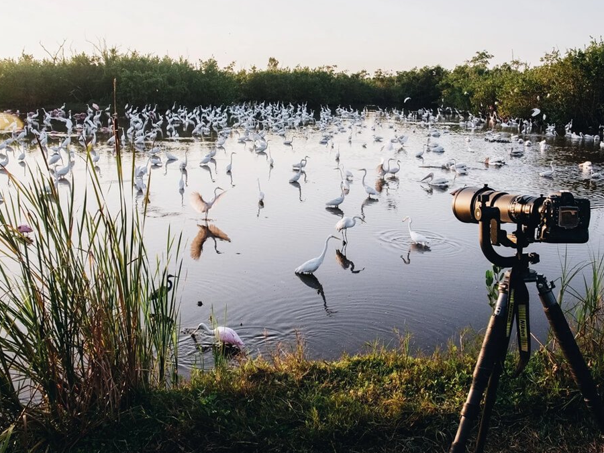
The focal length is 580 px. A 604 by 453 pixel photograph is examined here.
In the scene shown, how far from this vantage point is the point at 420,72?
49427 mm

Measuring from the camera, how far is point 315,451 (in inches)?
100.0

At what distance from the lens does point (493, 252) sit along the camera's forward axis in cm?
213

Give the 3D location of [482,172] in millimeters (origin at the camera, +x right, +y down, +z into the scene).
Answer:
(4271, -1285, 13403)

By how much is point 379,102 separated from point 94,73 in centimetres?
2606

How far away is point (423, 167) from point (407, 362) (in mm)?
11334

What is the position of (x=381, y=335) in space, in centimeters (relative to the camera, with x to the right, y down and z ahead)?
(63, 86, 457)

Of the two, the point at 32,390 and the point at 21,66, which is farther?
the point at 21,66

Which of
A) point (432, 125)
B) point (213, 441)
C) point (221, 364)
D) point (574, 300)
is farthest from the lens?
point (432, 125)

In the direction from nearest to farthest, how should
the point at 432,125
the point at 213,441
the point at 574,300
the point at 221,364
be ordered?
the point at 213,441
the point at 221,364
the point at 574,300
the point at 432,125

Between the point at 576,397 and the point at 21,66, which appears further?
the point at 21,66

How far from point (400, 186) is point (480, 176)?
8.19 feet

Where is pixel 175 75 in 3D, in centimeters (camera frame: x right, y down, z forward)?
(-712, -854, 3323)

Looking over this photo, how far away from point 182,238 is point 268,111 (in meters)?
23.8

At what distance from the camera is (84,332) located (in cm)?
265

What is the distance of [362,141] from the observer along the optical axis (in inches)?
804

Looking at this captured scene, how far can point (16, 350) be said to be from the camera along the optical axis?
261 centimetres

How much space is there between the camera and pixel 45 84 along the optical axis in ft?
104

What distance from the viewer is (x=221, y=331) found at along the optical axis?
161 inches

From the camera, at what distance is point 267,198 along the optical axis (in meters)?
10.2

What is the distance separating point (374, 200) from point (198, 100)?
26.7m

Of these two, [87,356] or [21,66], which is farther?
[21,66]

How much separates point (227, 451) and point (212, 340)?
1.87 m
